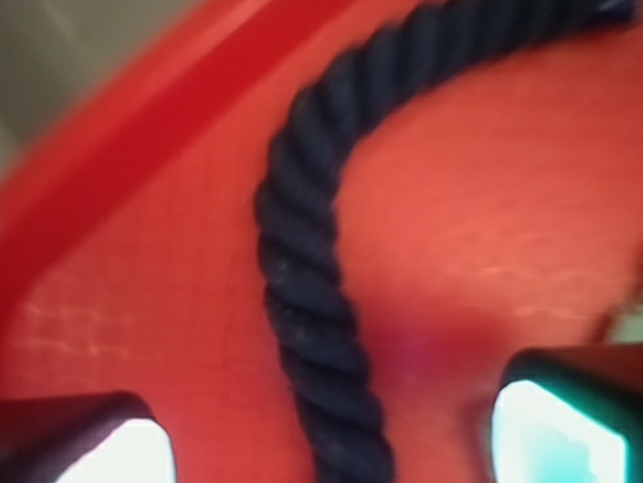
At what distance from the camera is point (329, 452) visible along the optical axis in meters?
0.084

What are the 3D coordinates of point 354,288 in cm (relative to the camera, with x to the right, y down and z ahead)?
(0.7, 1.0, 9.6)

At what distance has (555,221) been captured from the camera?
0.307 ft

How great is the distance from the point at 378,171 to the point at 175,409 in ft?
0.229

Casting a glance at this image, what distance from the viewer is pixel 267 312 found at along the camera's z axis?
0.299 ft

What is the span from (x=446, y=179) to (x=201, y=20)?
0.063 meters

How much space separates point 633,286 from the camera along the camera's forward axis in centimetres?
9.1

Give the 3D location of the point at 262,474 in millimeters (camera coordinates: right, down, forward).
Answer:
(-13, 51, 94)

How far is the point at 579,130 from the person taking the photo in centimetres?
9.5

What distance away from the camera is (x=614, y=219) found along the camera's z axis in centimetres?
9.3

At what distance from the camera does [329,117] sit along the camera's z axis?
94 millimetres

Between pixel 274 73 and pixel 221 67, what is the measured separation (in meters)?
0.012

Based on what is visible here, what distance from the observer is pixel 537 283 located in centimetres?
9.3

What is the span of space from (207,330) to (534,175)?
3.19 inches

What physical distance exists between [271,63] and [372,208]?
40mm

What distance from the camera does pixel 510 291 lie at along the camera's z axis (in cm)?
9.3

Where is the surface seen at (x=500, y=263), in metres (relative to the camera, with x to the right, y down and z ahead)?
(0.039, 0.005, 0.094)

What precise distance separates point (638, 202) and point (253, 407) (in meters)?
0.098
